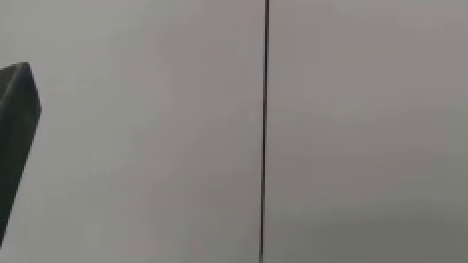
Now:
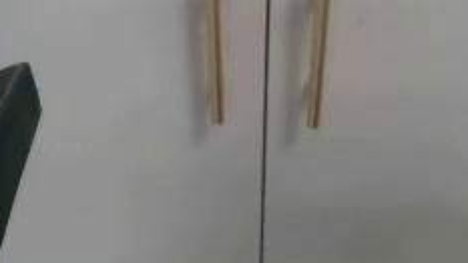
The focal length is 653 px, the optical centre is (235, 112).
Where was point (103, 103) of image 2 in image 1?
out of view
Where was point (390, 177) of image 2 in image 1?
[423, 7]
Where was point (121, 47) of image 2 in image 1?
out of view
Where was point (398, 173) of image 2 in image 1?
[434, 0]
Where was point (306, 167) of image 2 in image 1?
out of view
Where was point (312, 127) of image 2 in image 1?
out of view
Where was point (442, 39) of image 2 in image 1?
out of view
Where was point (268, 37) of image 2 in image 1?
out of view
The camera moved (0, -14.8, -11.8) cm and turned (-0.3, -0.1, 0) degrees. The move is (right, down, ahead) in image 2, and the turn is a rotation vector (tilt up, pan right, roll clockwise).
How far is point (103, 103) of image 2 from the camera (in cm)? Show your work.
Same point in image 1: out of view, so can't triangulate
Estimated depth ≈ 57.8 cm
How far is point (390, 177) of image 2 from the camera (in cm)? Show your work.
Same point in image 1: (423, 7)
Lens distortion: small
With the camera's turn undone = (423, 7) rotated by (0.3, 0.1, 0) degrees = (424, 3)
Disparity in y = 3 − 177 = -174 px
Pixels from centre = 3 − 112 = -109 px
Depth = (focal length × move down − pixels from centre × move ahead) ÷ disparity = (653 × (-14.8) − (-109) × (-11.8)) ÷ (-174) = (-9664.4 − 1286.2) ÷ (-174) = -10950.6 ÷ (-174) = 62.9 cm
